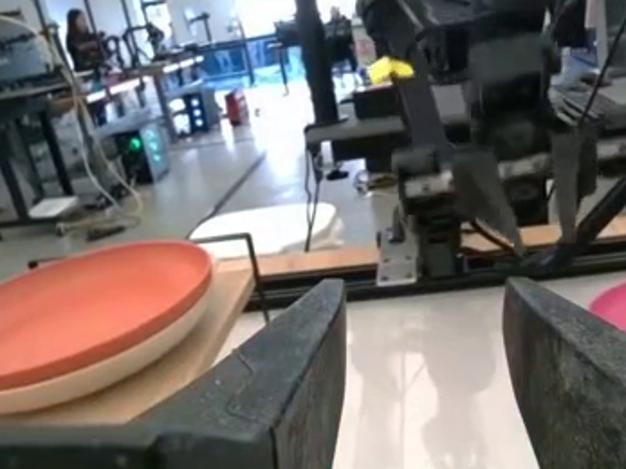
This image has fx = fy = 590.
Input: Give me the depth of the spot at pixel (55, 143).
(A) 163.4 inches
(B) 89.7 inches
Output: A
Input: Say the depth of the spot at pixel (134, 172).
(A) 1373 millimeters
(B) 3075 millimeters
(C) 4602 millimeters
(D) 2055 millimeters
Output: C
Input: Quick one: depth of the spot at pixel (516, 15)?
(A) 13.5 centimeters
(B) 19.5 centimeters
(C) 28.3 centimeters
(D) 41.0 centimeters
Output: D
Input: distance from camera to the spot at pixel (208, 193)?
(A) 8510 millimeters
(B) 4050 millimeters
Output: B
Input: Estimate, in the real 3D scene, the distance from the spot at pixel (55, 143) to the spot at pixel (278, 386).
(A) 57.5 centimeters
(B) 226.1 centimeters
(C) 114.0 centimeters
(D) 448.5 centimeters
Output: D
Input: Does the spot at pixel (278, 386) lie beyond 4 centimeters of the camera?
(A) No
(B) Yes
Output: B
